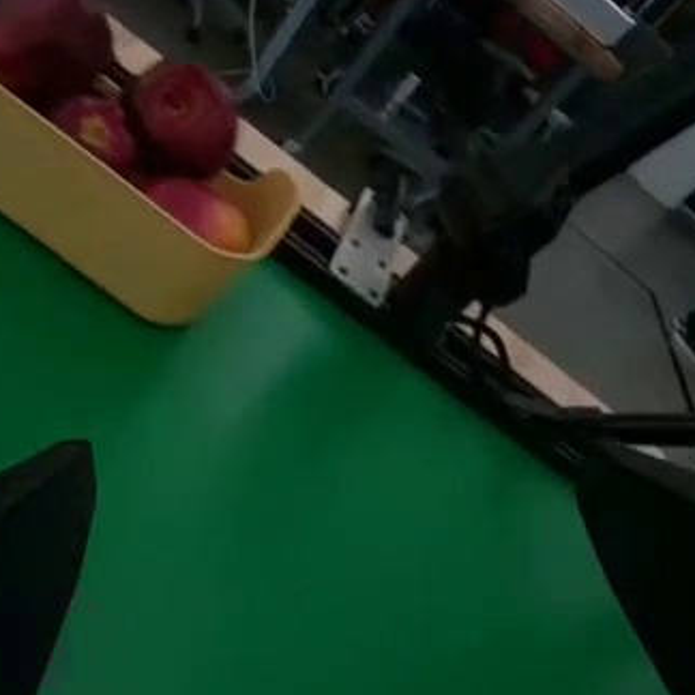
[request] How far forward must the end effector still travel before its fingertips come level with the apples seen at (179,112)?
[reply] 32.5 cm
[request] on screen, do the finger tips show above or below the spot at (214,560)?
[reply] above
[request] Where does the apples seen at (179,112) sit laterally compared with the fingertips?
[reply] 7.0 cm left
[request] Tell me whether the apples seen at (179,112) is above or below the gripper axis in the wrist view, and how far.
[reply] 5.0 cm up
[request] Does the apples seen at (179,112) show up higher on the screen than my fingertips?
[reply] yes
